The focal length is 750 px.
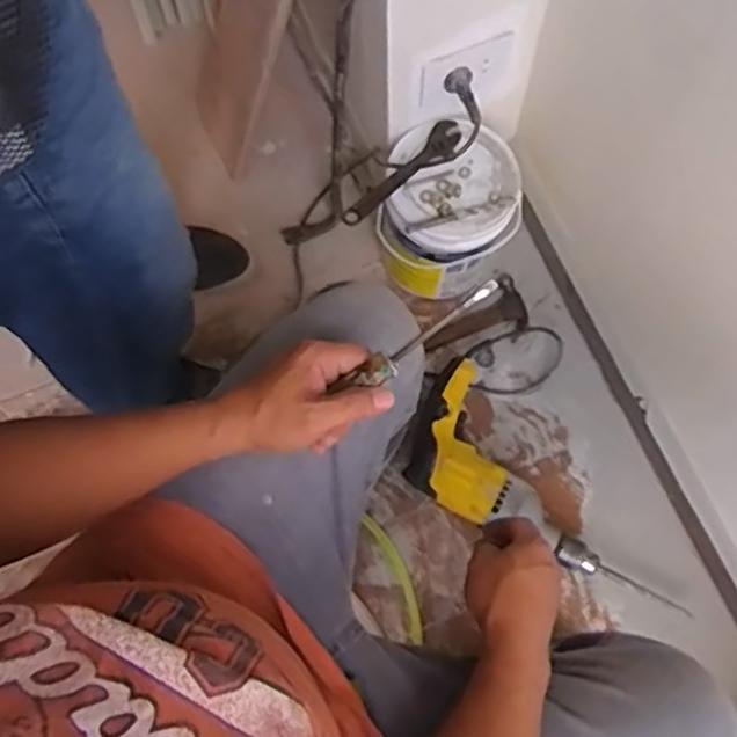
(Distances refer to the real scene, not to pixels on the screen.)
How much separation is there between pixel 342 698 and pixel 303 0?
0.972 meters

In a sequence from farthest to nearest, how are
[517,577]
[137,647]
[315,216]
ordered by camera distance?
[315,216] > [517,577] > [137,647]

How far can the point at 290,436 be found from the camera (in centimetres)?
52.6

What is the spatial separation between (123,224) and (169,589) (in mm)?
268

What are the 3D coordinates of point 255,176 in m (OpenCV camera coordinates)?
(-0.176, -0.298, 1.170)

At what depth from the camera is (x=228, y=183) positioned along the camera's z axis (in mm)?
1171

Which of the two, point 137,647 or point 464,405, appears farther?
point 464,405

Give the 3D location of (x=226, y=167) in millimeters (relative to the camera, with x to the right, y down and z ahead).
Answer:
(-220, -312, 1167)

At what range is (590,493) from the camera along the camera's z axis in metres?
1.038

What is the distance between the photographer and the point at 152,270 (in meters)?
0.658

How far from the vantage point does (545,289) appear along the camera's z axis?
3.654 feet

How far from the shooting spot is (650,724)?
1.746ft

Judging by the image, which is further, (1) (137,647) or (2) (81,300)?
(2) (81,300)

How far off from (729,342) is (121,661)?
68.6 centimetres

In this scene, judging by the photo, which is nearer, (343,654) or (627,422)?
(343,654)

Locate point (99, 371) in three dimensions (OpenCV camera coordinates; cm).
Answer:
(-26.9, 0.3, 75.1)

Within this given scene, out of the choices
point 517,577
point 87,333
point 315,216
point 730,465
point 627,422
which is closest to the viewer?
point 517,577

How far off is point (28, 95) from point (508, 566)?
1.469ft

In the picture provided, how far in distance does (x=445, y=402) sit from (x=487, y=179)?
301 mm

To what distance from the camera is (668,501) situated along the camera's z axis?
997 millimetres

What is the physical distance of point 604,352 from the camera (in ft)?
3.432

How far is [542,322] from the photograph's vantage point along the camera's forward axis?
111.7cm

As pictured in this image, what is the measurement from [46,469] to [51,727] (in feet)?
0.669
